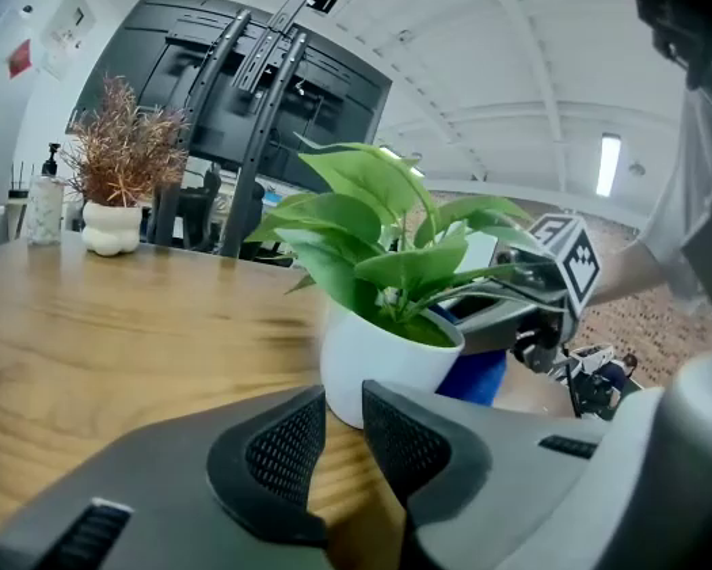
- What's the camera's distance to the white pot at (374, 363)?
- 11.8 cm
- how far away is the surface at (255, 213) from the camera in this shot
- 188.3 cm
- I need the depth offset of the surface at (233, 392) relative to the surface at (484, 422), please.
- 5.7 cm
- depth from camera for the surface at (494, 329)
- 15.5 cm
